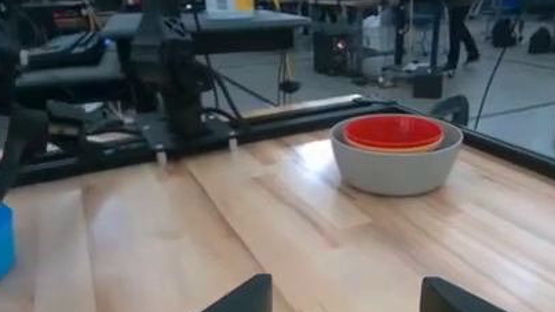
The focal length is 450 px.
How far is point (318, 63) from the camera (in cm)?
526.5
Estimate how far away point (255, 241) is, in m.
0.446
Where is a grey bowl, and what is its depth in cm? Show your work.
Pixel: (398, 161)
Opposite edges: (334, 156), (456, 158)
Apparent span = √((456 − 334)² + (158 − 156)²) = 122 px
Real span ≈ 13.9 cm
Depth = focal length × real span ÷ apparent span = 450 × 13.9 ÷ 122 = 51.3 cm
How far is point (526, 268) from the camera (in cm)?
39.5
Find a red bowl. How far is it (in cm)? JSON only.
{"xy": [395, 131], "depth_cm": 59.3}
